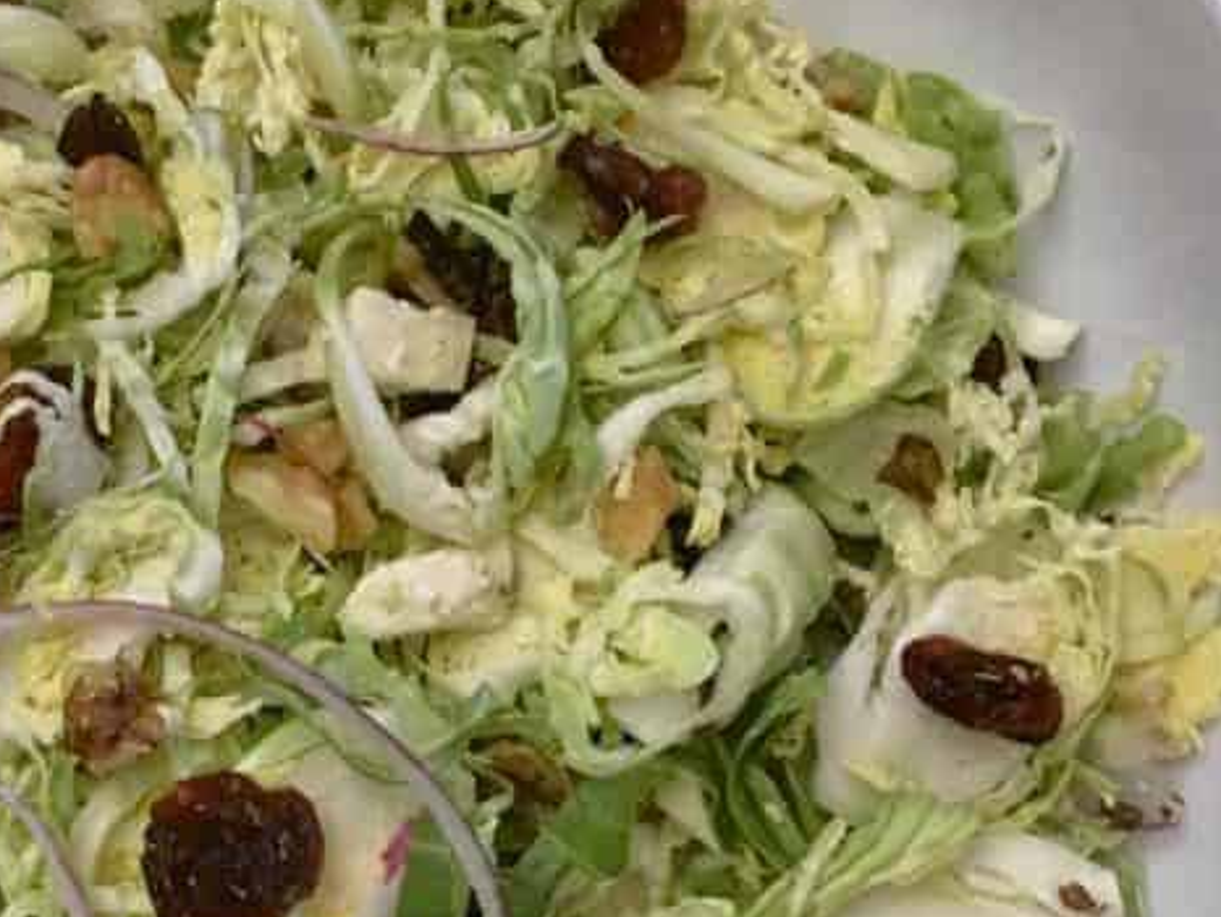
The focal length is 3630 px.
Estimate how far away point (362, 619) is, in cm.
32.6
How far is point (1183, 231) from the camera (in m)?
0.33
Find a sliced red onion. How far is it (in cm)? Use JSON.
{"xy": [260, 658], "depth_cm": 32.3}
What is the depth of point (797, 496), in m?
0.34
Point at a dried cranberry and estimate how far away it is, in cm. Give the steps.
Location: (229, 858)
Edge pixels: (153, 907), (313, 808)
Apparent span = sqrt((313 - 153)^2 + (907 - 808)^2) = 188 px
Real span: about 1.7 cm
Depth = focal length * real span / apparent span = 3630 * 1.7 / 188 = 32.8 cm
